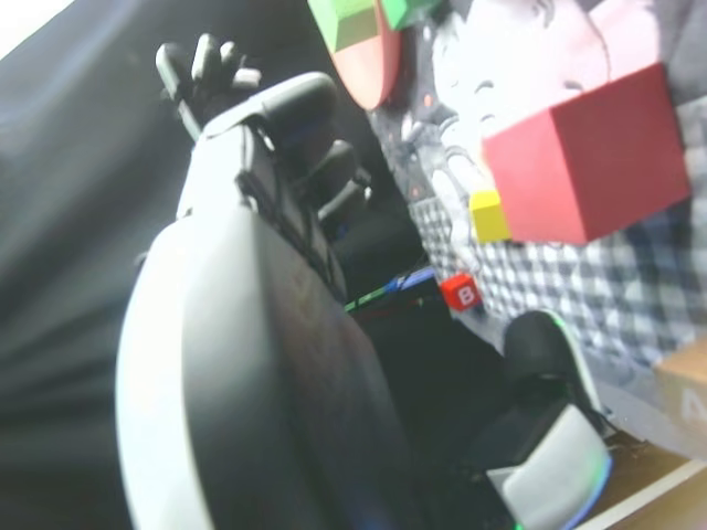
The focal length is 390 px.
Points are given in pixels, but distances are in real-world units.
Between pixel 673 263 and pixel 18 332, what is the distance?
30.46 inches

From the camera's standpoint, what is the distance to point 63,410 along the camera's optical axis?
58.2 centimetres

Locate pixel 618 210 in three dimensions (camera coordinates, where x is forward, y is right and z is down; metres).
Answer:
(0.145, 0.100, -0.035)

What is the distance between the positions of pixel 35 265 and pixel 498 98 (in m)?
0.662

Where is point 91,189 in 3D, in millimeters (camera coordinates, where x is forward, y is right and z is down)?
(554, -406, -167)

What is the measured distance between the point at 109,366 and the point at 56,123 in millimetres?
371

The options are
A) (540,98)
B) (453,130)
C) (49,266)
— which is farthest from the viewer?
(49,266)

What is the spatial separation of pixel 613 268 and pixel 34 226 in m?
0.715

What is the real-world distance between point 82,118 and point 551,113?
65.4 centimetres

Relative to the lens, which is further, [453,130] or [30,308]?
[30,308]

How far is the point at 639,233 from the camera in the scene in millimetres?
183

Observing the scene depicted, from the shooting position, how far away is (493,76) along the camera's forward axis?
0.227m

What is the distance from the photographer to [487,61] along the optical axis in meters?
0.224

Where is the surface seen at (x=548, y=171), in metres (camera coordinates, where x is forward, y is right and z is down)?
(0.149, 0.073, -0.051)

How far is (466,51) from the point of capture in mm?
239

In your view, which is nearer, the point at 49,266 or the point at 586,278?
the point at 586,278

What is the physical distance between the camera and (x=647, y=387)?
22.5 cm

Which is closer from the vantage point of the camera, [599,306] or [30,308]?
[599,306]

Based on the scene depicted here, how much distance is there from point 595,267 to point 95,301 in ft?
2.177

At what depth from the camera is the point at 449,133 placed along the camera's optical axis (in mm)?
316

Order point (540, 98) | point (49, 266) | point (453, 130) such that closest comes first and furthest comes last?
point (540, 98) < point (453, 130) < point (49, 266)

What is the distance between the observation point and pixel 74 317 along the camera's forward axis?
0.578 meters

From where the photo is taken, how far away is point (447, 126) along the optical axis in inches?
12.22
